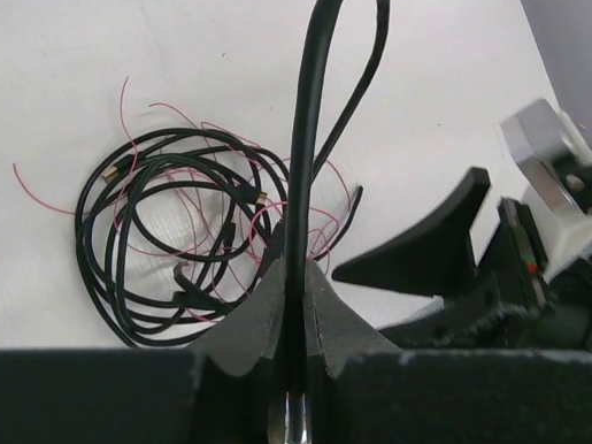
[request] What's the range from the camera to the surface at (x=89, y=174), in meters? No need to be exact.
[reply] 0.38
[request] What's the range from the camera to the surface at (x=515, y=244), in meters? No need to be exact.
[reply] 0.23
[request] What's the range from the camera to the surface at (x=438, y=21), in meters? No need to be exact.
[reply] 0.56
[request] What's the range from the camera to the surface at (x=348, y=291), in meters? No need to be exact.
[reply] 0.47
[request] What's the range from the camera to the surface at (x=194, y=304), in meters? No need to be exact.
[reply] 0.39
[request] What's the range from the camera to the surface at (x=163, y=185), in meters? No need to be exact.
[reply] 0.39
